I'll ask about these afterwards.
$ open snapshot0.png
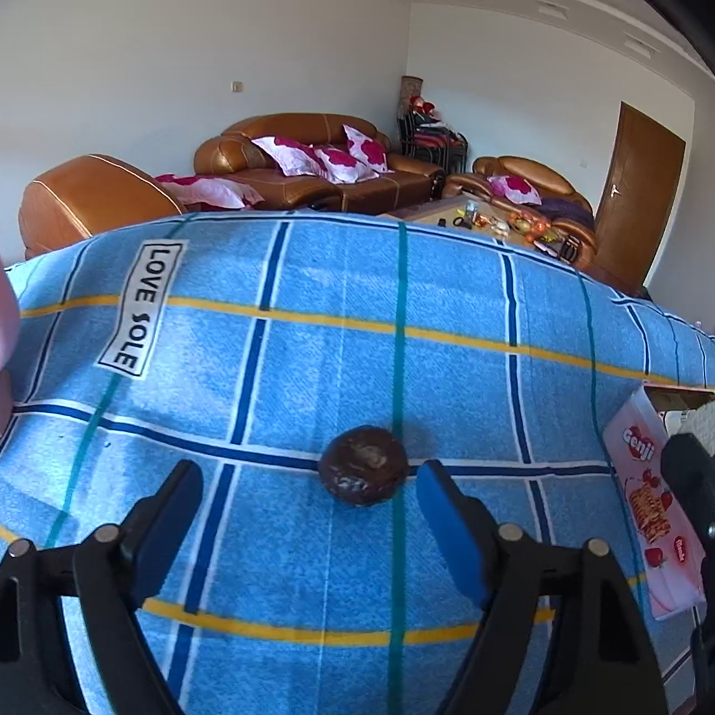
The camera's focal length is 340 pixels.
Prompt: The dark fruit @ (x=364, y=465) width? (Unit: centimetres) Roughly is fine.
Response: 4 cm

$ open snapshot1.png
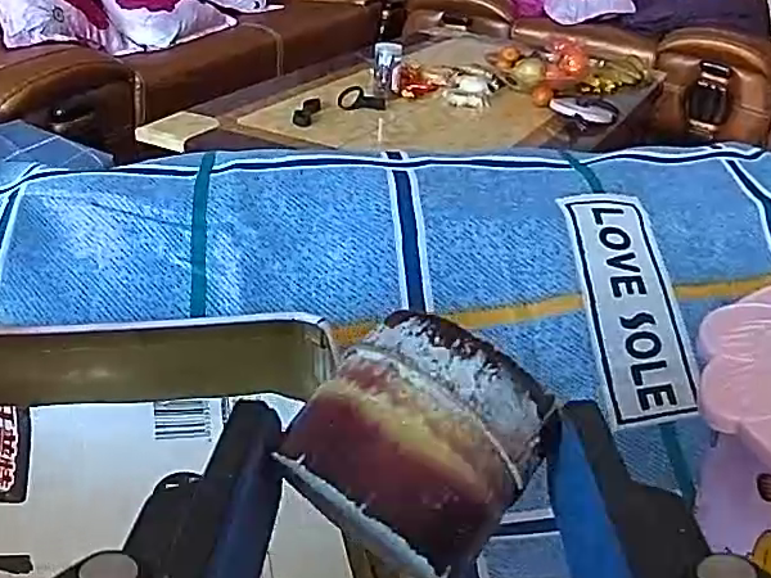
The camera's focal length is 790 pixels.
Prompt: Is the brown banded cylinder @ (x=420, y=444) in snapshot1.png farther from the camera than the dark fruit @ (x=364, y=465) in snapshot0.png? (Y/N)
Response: N

